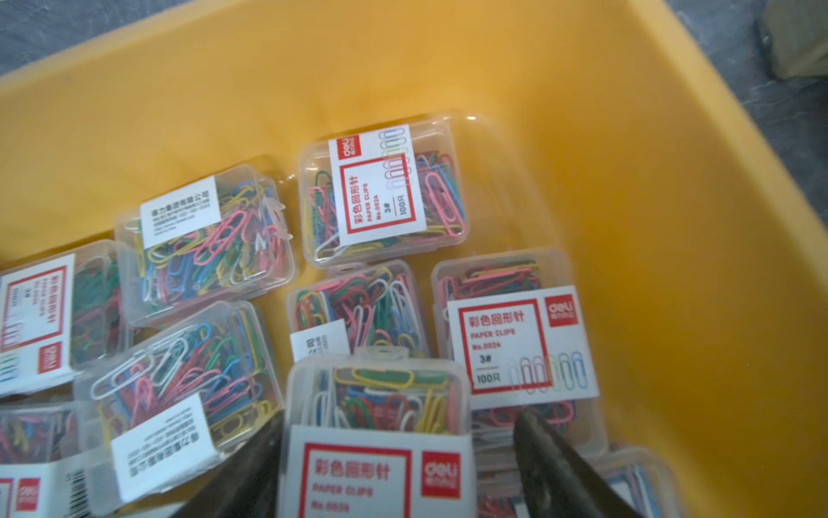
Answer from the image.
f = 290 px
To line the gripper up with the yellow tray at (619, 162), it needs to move 6.7 cm to the right.
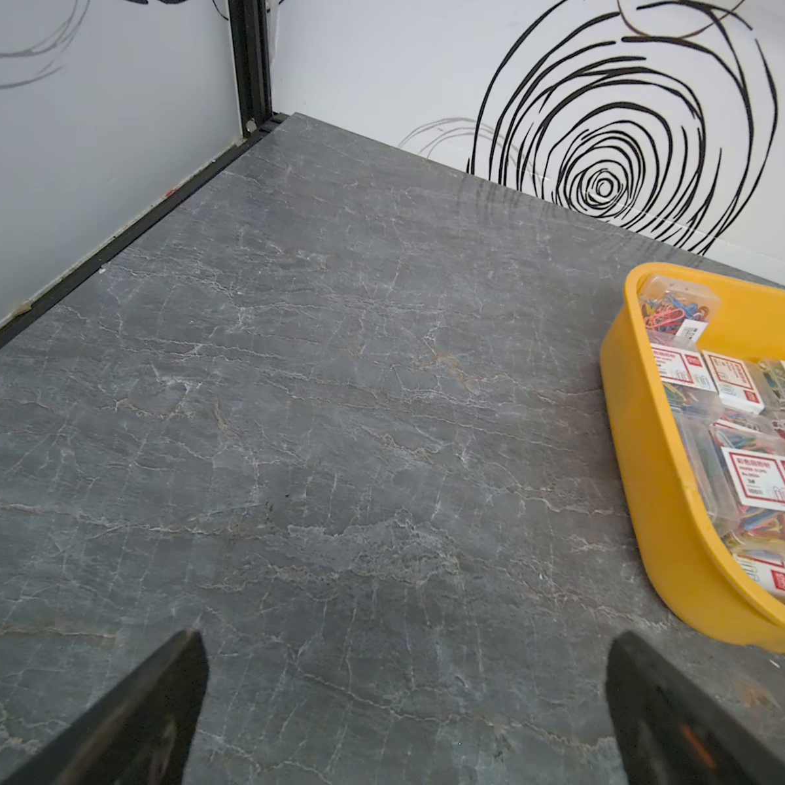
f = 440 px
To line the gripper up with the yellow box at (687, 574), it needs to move 14.0 cm to the right.
